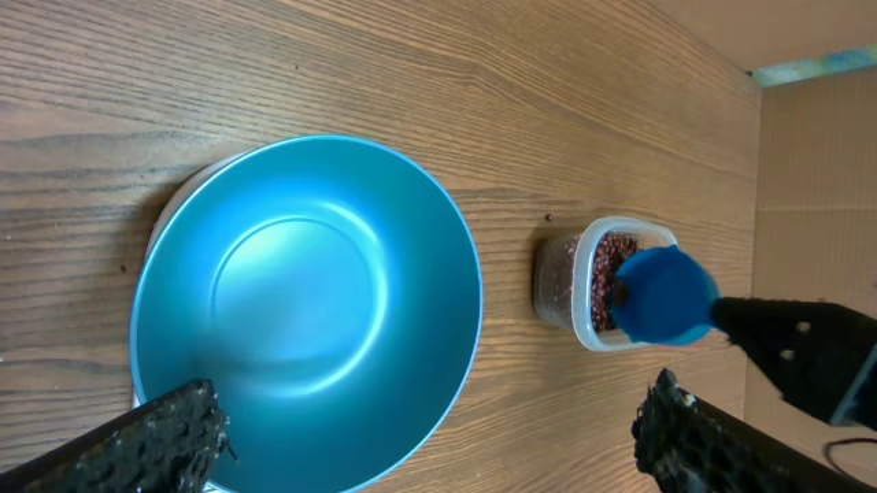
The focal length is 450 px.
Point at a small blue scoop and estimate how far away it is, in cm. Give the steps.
Pixel: (665, 300)
Edges: (616, 287), (713, 301)
Size in pixels = √((713 − 616)² + (301 − 287)²) = 98 px
Physical size ≈ 8.1 cm
Depth = focal length × physical size / size in pixels = 450 × 8.1 / 98 = 37.2 cm
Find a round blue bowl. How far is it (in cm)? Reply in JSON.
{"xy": [311, 293], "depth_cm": 26.4}
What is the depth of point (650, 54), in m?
0.544
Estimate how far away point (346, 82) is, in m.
0.311
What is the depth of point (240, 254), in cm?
23.9
